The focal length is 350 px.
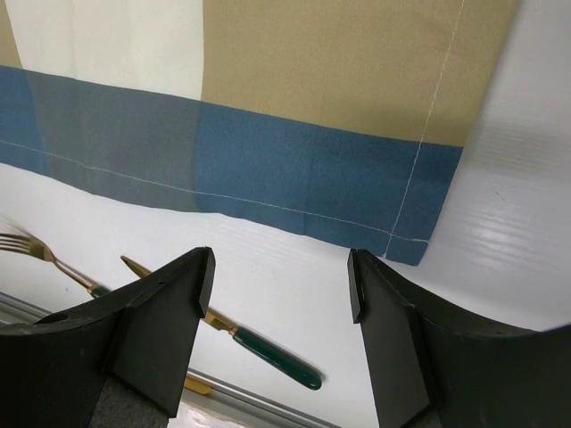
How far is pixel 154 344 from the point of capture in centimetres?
9.5

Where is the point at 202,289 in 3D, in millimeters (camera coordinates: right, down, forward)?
(-36, 31, 139)

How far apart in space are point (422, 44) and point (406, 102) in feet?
0.087

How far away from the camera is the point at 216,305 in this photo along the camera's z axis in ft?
0.937

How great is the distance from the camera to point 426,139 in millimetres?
177

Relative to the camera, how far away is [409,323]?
76 millimetres

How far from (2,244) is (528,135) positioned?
0.429 m

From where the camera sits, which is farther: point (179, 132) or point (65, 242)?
point (65, 242)

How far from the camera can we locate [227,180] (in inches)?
8.90

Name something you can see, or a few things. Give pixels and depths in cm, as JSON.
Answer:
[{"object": "knife", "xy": [268, 352], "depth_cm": 28.4}]

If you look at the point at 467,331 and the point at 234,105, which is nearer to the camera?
the point at 467,331

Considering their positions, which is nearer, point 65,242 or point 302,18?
point 302,18

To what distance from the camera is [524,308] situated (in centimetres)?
20.3

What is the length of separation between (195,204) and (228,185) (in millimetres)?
33

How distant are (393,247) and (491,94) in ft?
0.315

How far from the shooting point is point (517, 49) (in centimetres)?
15.0

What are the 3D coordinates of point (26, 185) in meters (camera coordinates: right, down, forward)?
(-0.226, -0.022, 0.292)

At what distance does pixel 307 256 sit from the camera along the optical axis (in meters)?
0.235
